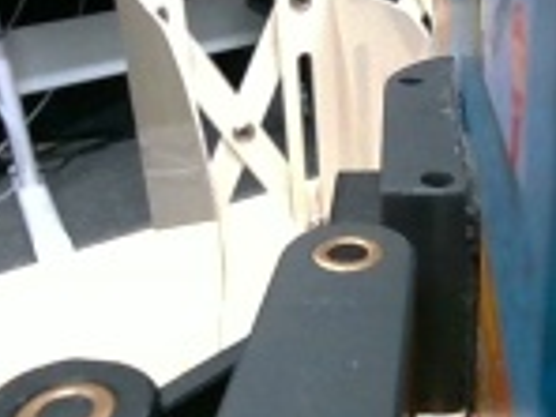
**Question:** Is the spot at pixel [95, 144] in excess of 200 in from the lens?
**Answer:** no

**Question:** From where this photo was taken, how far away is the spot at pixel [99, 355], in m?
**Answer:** 0.386 m

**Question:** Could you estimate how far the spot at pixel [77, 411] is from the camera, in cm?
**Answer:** 6.7 cm

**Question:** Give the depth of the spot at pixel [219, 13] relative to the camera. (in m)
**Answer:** 2.054 m

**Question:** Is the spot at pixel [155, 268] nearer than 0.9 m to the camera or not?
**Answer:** yes

